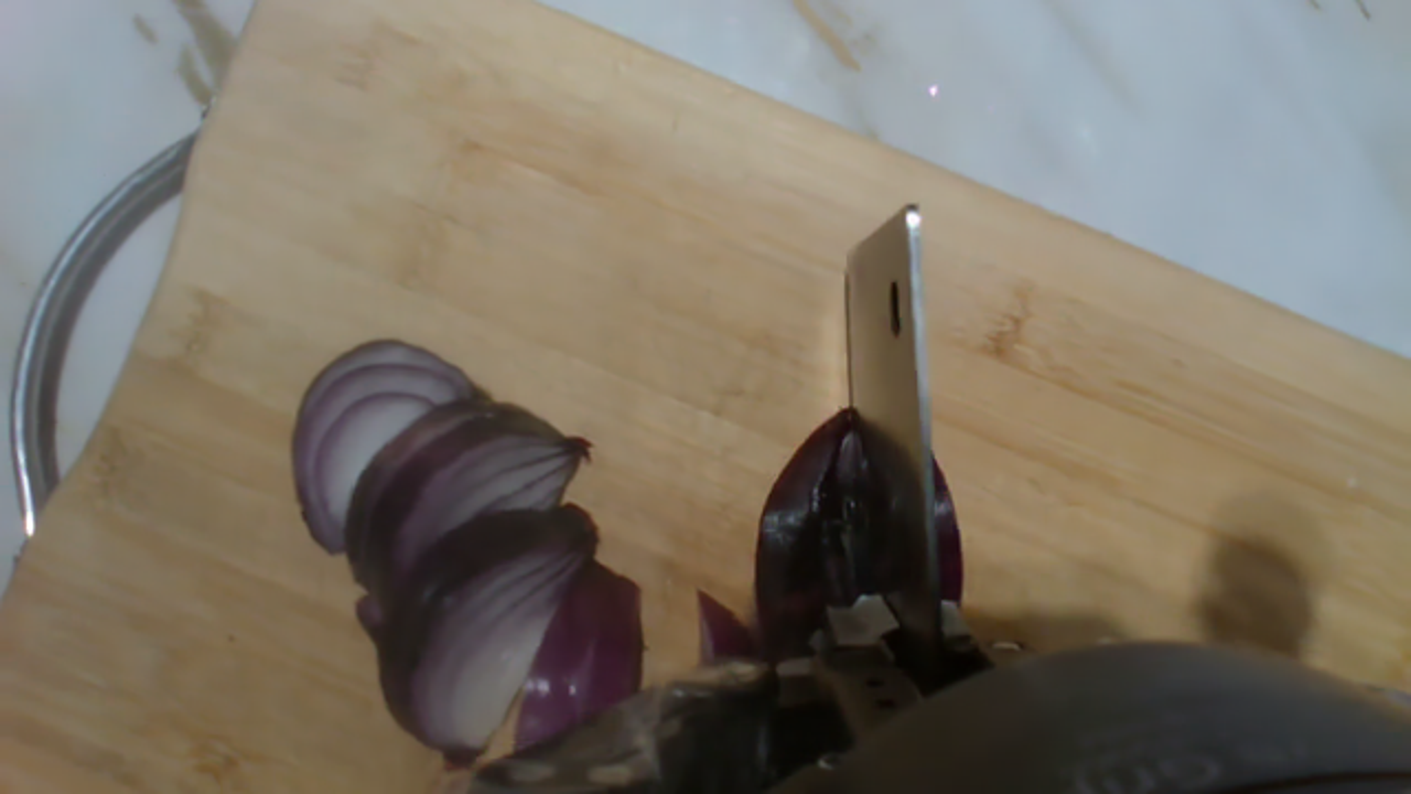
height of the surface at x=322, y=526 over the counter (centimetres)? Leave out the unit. 3.5
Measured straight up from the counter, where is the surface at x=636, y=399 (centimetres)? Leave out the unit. 1.6
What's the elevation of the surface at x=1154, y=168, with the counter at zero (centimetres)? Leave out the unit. 0.0
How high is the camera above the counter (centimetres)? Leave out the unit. 26.3
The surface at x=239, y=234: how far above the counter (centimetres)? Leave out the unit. 1.7
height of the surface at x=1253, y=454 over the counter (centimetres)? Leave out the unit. 1.7
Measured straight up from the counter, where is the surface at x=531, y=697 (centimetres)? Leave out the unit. 3.6
